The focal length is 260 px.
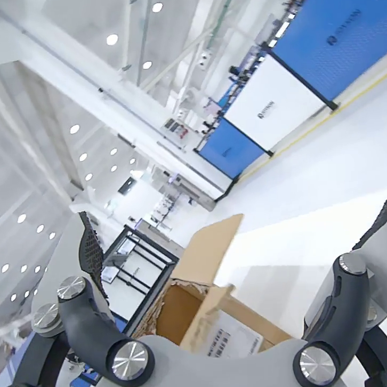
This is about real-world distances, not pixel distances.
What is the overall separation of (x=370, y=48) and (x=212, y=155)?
10.321 feet

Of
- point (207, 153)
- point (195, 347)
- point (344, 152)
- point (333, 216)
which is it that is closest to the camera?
point (195, 347)

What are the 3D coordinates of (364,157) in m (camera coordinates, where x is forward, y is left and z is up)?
(1.672, -1.192, 0.248)

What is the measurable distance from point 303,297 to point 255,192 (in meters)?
3.260

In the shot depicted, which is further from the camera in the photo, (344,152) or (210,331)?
(344,152)

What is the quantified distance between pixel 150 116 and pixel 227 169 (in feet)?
5.522

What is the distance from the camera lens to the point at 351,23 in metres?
2.076

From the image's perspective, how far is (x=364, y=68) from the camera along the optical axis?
2282 millimetres

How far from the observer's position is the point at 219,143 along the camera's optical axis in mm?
4527

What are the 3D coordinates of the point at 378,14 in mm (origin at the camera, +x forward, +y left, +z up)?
(1889, -1540, 1525)

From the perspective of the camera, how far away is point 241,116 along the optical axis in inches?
148.35

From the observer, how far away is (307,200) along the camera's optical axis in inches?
82.98

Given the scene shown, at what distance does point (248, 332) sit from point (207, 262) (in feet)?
0.407

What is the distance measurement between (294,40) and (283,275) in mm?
2783

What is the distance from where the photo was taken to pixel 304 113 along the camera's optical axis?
310.1 cm

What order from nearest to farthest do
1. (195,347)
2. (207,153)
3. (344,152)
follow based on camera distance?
(195,347) → (344,152) → (207,153)

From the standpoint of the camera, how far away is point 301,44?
8.196ft

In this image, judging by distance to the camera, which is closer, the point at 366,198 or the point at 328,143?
the point at 366,198

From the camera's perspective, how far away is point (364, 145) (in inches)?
69.16

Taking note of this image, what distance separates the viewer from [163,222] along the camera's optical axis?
612.8cm

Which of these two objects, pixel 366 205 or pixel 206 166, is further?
pixel 206 166

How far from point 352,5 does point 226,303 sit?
272.8cm

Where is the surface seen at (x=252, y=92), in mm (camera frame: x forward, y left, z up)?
(3334, -718, 1316)
